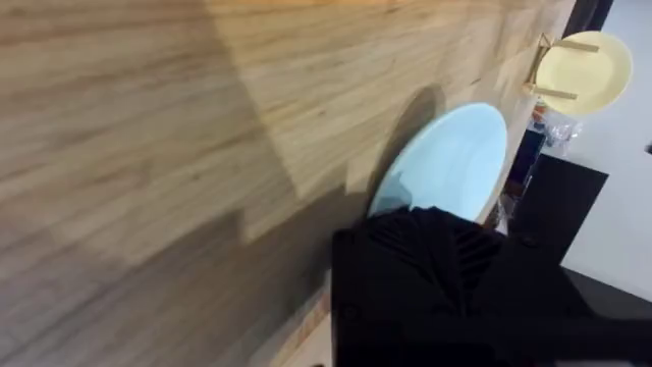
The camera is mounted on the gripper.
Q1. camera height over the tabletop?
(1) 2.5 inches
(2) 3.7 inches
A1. (1)

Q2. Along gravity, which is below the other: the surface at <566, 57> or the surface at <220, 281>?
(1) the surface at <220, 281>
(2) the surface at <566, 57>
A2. (1)

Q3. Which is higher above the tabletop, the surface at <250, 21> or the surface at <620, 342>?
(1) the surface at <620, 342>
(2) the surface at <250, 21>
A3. (1)

